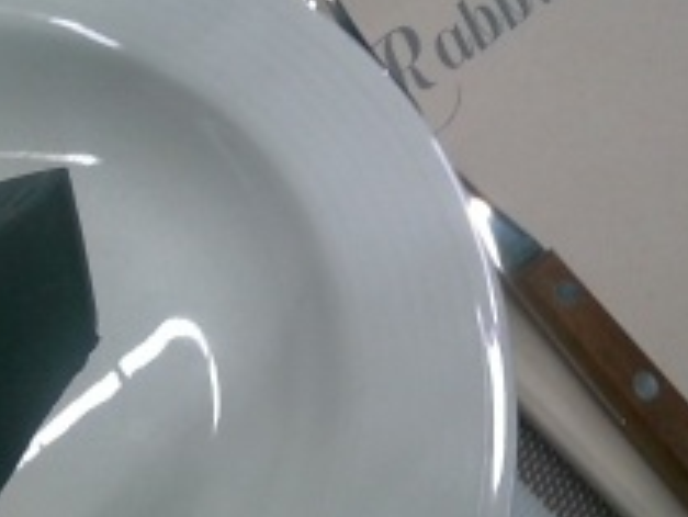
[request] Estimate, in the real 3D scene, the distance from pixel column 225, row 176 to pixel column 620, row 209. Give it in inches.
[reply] Around 4.0 in, point to point.
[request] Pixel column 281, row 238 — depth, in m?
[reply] Depth: 0.155 m.
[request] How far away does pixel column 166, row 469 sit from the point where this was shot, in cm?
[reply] 14.8 cm, roughly.
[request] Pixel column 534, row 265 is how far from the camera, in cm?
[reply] I'd estimate 16.5 cm.
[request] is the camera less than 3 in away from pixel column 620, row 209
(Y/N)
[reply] N
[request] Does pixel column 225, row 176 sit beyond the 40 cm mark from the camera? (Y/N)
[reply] N
